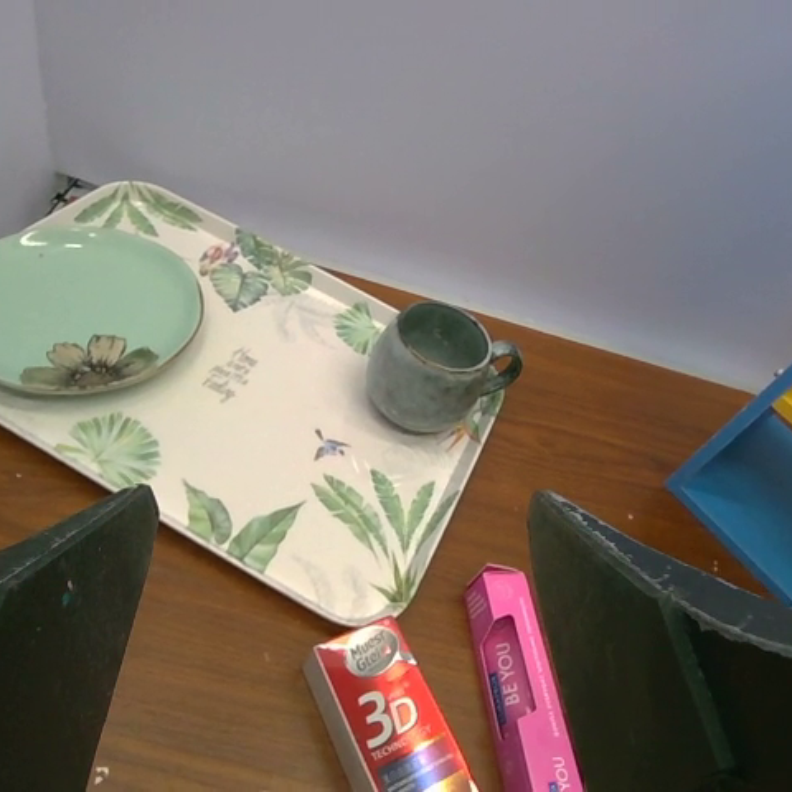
gripper close to the red carton at (388,730): should it move right or left to line up? Answer: Right.
Compared with the pink carton at (535,751), is the red carton at (388,730) on the right or the left in the picture? Answer: Left.
Should the gripper move right or left so that it ends up closer to the grey mug? Answer: Right.
Hey, in this wrist-cam shot, is the pink carton at (535,751) down or up from the grey mug? Answer: Down.
To get the grey mug over to the red carton at (388,730), would it have to move closer to the camera or farther from the camera? Answer: Closer.
On the screen, which way vertically is the grey mug from the red carton at (388,730)? Up or down? Answer: Up.
